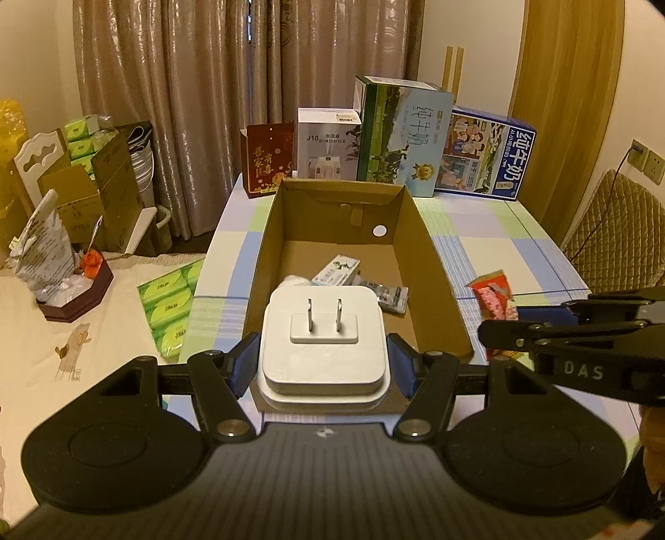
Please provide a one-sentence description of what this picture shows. A black gripper holds a white plug adapter over an open cardboard box on a cloth-covered table, with several printed boxes and a curtain in the background.
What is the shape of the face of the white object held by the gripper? Square with rounded corners
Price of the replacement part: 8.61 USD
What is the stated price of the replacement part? The stated price of the replacement part is 8.61 USD.
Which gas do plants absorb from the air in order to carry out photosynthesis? Plants absorb carbon dioxide from the air for photosynthesis.
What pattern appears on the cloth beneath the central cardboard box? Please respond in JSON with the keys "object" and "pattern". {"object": "cloth", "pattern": "plaid"}
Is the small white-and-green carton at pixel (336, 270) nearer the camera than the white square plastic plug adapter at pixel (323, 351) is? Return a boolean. False
